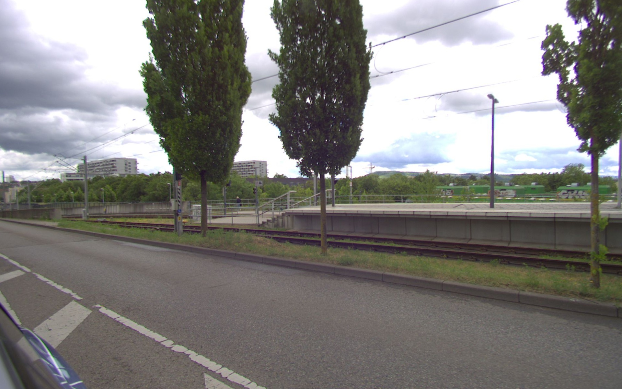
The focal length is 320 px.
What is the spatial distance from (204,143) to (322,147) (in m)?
5.06

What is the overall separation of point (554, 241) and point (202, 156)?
11.6m

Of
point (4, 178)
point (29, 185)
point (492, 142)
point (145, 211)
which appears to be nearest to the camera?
point (492, 142)

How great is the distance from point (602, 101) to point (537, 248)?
549 cm

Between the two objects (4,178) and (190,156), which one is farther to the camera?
(4,178)

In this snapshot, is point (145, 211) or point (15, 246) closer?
point (15, 246)

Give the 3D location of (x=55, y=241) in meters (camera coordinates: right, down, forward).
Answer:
(-9.89, 1.85, 12.78)

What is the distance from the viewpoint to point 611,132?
5.01 metres

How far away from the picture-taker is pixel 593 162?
5083 mm

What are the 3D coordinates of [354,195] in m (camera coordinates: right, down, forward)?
(4.44, 0.24, 29.48)

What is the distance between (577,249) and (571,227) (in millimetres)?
1441

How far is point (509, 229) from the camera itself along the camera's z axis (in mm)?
10792

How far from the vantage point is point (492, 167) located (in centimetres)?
1238

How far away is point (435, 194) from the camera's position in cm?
2455

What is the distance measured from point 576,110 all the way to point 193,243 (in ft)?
30.5

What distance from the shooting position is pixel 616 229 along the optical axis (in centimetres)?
918

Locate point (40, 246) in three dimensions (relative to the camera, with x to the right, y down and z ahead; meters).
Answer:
(-9.37, 1.81, 11.40)

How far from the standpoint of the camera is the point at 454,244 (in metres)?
10.5

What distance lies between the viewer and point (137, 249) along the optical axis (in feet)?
33.2

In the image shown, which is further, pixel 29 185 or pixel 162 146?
pixel 29 185

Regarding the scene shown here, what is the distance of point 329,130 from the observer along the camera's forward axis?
25.1 feet

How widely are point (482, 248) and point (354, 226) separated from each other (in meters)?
5.48

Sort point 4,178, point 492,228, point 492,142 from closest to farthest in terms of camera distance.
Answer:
point 492,228 < point 492,142 < point 4,178
